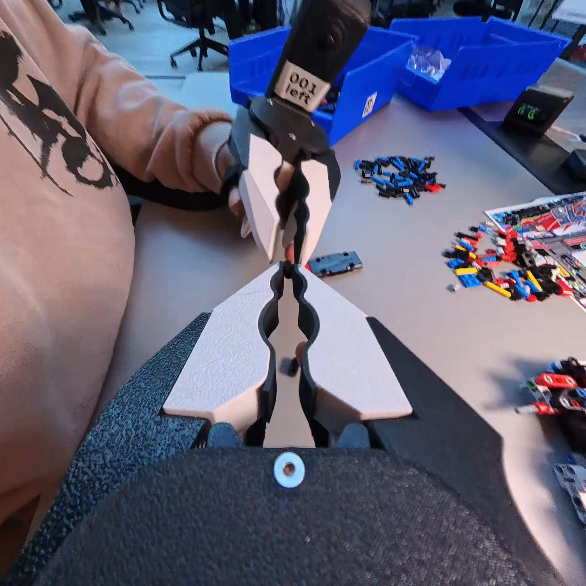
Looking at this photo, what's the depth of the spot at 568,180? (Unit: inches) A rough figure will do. 16 inches
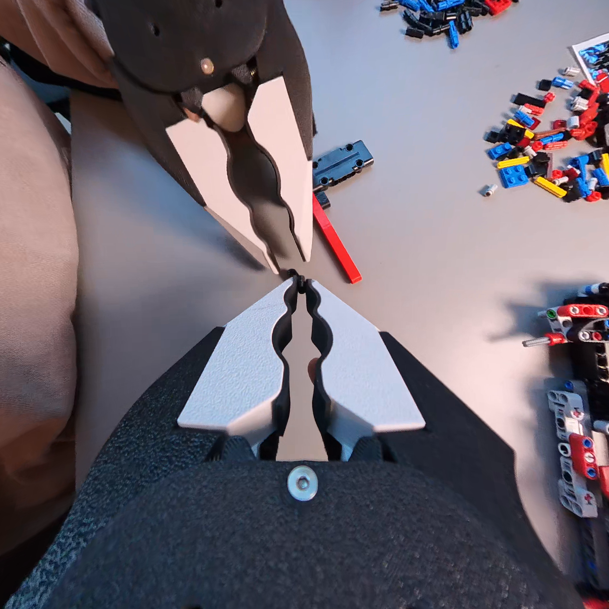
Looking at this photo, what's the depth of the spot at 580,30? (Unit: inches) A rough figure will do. 9 inches
